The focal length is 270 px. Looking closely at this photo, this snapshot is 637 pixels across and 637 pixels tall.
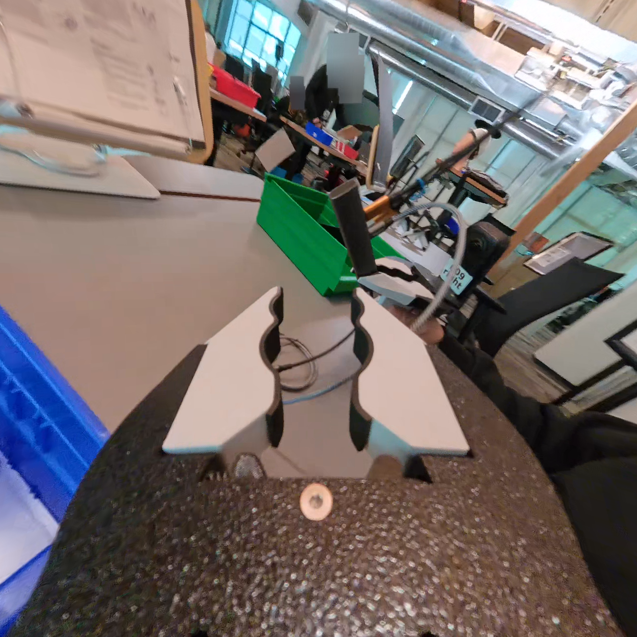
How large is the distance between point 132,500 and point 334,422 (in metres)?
0.264

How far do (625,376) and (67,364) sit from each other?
160.65 inches

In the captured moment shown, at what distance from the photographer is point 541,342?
440.2 cm

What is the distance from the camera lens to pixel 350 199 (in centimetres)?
19.1

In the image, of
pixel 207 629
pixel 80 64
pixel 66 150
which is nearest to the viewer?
pixel 207 629

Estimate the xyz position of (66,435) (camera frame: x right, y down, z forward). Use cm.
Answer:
(-11.3, 5.3, 12.0)

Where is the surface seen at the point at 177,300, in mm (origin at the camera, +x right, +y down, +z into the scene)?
(-169, -21, 321)

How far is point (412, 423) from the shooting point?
68mm

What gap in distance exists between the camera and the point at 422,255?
131.9 centimetres

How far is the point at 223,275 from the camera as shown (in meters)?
0.402

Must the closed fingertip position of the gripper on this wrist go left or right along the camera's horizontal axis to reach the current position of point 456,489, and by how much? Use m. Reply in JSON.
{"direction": "right", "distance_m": 0.029}

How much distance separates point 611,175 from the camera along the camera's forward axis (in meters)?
4.426

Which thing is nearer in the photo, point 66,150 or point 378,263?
point 378,263

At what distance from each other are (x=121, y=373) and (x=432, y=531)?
0.263 meters

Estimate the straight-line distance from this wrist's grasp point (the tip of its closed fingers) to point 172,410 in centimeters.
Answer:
9.8

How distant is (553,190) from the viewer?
305.9 cm

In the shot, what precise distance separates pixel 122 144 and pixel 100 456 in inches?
17.70

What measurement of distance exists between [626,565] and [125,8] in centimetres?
76.5

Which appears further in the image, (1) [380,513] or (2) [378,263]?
(2) [378,263]

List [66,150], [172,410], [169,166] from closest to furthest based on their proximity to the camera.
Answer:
[172,410], [66,150], [169,166]

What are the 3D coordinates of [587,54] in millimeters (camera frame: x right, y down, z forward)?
(2675, -2629, 2658)

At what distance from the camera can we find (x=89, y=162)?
43.7 cm

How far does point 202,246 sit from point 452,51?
6637mm

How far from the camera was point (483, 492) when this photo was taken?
5.5 centimetres

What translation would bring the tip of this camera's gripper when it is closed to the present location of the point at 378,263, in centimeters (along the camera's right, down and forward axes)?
(6.3, -4.3, 12.7)

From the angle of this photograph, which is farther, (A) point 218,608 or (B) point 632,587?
(B) point 632,587

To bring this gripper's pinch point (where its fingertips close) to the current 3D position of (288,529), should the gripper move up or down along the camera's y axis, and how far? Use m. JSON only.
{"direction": "down", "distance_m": 0.051}
